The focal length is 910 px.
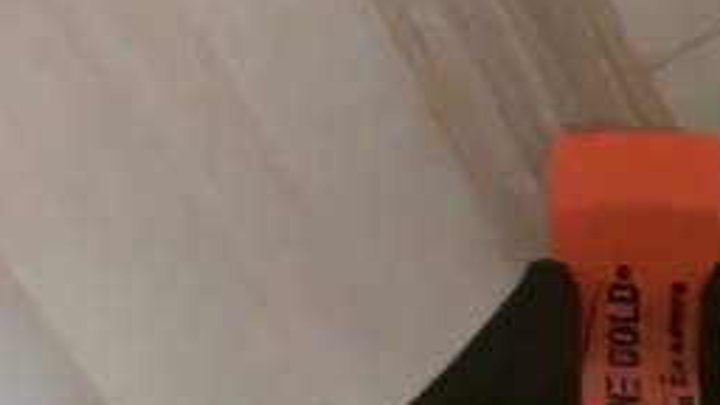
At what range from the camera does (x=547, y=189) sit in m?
0.092

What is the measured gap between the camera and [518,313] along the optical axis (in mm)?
86

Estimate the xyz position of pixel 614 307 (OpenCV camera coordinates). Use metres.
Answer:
(0.027, 0.011, 0.094)

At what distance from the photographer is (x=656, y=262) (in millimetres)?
91

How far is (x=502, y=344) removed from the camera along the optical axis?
3.11 inches

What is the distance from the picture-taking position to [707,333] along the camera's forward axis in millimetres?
86

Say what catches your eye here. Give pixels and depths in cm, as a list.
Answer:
- small orange block (642,240): 9.0 cm

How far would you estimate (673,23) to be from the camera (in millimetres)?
80

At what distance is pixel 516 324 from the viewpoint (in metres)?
0.083

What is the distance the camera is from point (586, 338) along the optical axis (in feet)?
0.315
